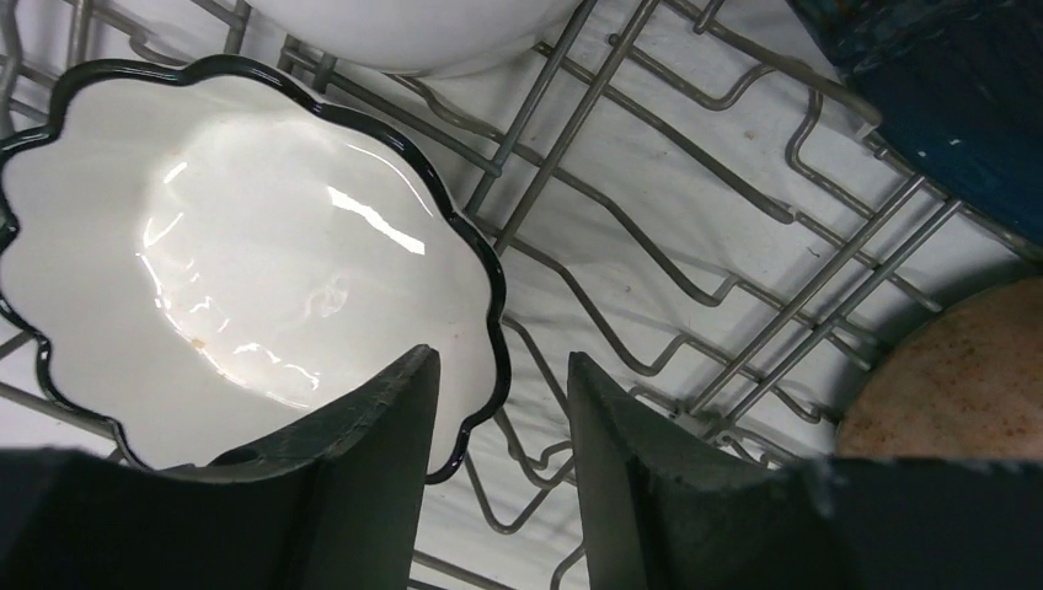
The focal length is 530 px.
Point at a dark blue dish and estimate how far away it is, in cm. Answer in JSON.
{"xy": [979, 113], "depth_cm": 11.5}
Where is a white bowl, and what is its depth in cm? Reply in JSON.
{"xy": [244, 252], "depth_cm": 18.1}
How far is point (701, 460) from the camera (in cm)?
7.4
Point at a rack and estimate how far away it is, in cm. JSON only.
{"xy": [711, 418], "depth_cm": 21.9}
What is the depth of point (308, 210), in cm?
17.3
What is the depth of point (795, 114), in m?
0.16
